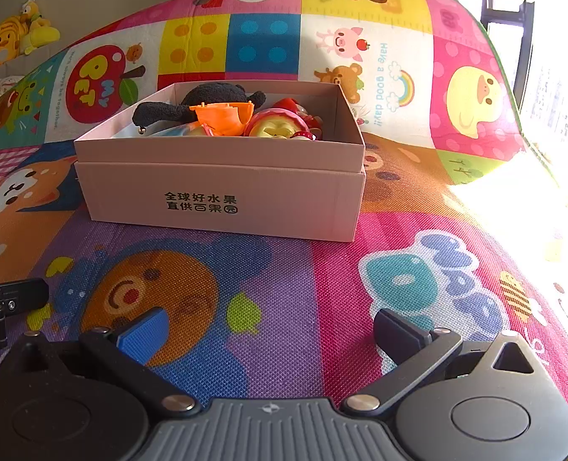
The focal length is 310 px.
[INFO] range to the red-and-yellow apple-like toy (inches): 9.0
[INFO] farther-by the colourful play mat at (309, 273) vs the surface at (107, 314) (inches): 1.4
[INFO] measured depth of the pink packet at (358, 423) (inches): Pink packet not visible.
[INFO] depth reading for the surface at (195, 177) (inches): 7.2
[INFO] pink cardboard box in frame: Yes.
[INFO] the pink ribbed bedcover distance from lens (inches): No pink ribbed bedcover in view.
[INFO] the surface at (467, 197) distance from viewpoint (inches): 12.9
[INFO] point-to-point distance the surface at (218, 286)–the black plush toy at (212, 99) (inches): 7.1
